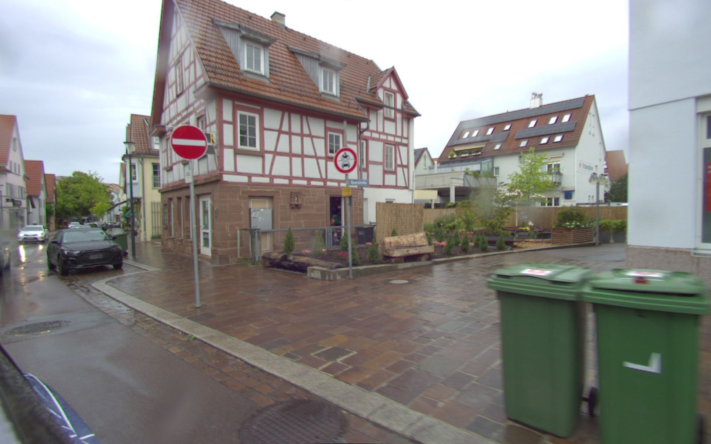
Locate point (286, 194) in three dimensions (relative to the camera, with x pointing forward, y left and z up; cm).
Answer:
(1361, 233, 94)

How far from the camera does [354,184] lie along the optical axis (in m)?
16.0

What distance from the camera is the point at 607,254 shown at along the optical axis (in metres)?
12.3

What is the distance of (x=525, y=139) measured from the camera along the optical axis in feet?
139

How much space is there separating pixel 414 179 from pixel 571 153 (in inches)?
1021

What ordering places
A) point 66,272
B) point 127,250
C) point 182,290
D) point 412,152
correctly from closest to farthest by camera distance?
point 66,272, point 182,290, point 127,250, point 412,152

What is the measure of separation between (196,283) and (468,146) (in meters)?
41.1

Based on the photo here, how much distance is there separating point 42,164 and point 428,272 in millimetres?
73217

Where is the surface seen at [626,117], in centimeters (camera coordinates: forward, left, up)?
(720, -539, 196)

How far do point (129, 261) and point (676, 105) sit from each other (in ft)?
57.3

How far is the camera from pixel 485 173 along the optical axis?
42.7 metres

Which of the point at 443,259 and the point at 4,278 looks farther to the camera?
the point at 4,278

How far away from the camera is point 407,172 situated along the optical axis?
66.9 feet

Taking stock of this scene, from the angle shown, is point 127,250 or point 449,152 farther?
point 449,152

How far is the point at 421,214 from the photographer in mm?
17234

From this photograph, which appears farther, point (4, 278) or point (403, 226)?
point (403, 226)

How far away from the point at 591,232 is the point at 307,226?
12.6m

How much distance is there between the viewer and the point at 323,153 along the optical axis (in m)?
14.8

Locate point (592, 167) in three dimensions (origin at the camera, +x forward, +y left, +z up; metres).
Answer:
(41.50, -27.21, 5.84)

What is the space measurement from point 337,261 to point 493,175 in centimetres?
3845

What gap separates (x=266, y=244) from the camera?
43.5ft

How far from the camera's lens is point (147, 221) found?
27344 millimetres

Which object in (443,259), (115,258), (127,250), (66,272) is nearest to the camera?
(443,259)
